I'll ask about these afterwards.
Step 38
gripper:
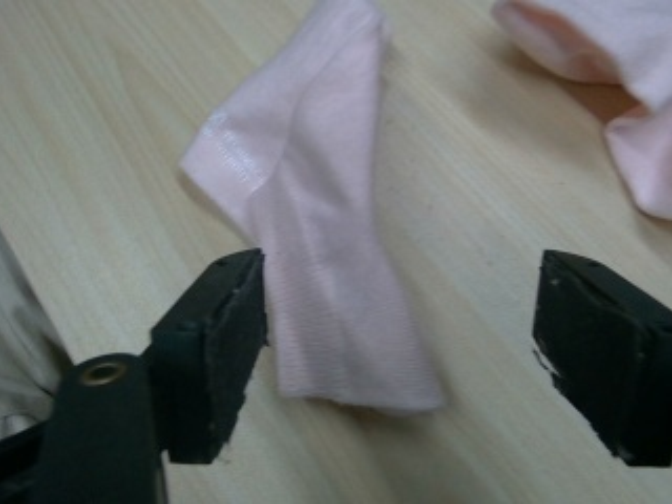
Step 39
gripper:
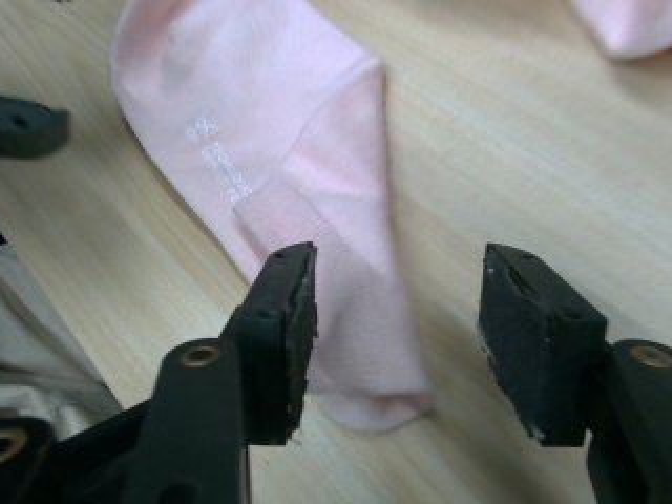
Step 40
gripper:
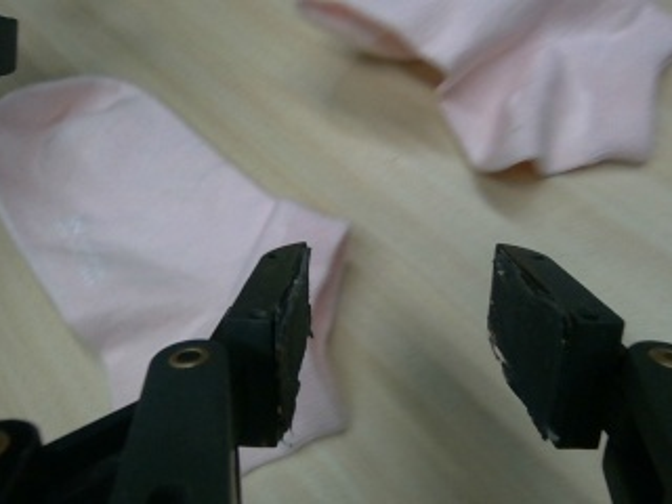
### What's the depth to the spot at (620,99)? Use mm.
approx. 154 millimeters

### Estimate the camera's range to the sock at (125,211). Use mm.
approx. 181 millimeters

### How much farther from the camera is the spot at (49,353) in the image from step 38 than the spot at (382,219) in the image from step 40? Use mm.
53 millimeters

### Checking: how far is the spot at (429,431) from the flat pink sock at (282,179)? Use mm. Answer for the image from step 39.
approx. 85 millimeters

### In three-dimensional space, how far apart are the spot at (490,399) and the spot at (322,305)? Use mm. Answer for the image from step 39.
approx. 50 millimeters

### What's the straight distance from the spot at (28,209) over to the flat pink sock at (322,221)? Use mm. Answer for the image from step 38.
approx. 103 millimeters

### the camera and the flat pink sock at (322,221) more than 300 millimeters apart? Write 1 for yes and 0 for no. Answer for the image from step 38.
0

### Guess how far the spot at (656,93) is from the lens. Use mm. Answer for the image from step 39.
approx. 124 millimeters

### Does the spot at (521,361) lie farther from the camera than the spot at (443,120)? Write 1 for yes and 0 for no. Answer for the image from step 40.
0

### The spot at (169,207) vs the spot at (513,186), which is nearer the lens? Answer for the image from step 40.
the spot at (513,186)

